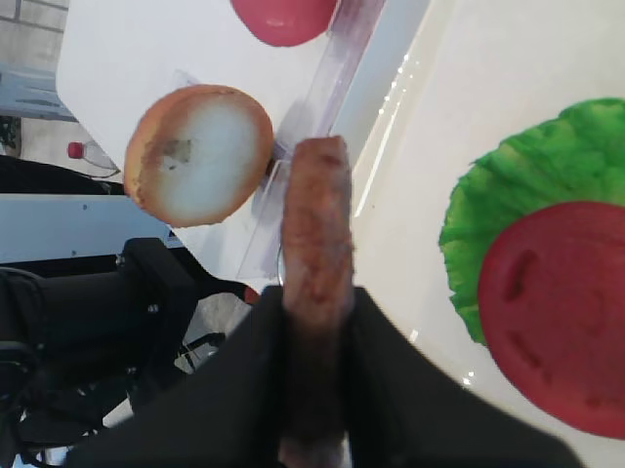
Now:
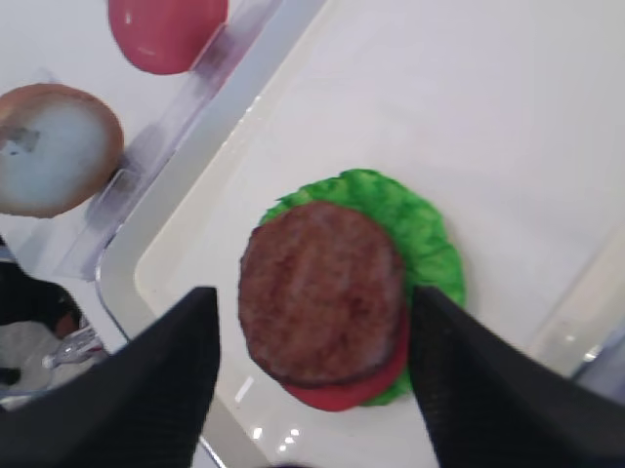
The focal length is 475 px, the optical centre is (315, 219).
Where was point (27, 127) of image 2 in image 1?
[178, 137]
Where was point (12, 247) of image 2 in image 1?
[193, 251]
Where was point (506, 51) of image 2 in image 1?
out of view
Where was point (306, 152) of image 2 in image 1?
[493, 92]
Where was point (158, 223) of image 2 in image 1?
hidden
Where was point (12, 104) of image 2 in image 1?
[159, 119]
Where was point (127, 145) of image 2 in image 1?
[276, 131]
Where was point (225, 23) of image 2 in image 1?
out of view
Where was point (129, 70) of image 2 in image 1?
[261, 48]
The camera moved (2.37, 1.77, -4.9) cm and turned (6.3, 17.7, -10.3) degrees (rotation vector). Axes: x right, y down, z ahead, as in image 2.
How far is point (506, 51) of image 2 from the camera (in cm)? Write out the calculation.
Same point in image 1: out of view, so can't triangulate
Depth by eye: about 25.3 cm
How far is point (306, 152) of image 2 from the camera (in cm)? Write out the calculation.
Same point in image 1: (493, 92)
Lens distortion: small
With the camera's turn undone = (493, 92) rotated by (-6.3, -17.7, 10.3) degrees = (351, 171)
Disparity in x = 351 - 306 = 45 px
Pixels from centre = 351 - 315 = 36 px
Depth = (focal length * move right - pixels from centre * move ahead) / disparity = (475 * 2.37 - 36 * (-4.9)) / 45 = (1125.75 - (-176.4)) / 45 = 1302.15 / 45 = 28.9 cm
